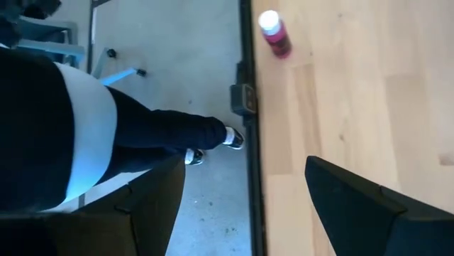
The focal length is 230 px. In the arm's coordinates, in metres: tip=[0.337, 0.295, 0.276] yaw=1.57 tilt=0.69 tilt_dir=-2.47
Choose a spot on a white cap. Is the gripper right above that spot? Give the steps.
White cap: pixel (268, 18)
Where the gripper would land: (315, 164)
Gap right in the image ≈ -0.039 m
Gap up in the image ≈ 0.198 m
Image right, in the arm's axes = (cos(yaw), sin(yaw)) = (cos(1.57), sin(1.57)) = (0.001, 1.000)
Image up, in the arm's axes = (-sin(yaw), cos(yaw)) = (-1.000, 0.001)
Move = gap right × image right + gap up × image up = -0.039 × (0.001, 1.000) + 0.198 × (-1.000, 0.001) = (-0.198, -0.039) m
New position = tip + move = (0.337, 0.295) + (-0.198, -0.039) = (0.139, 0.256) m
Distance to move = √((-0.198)² + (-0.039)²) = 0.202 m
Lined up (within 0.02 m)? 0.202 ≥ 0.02, so no
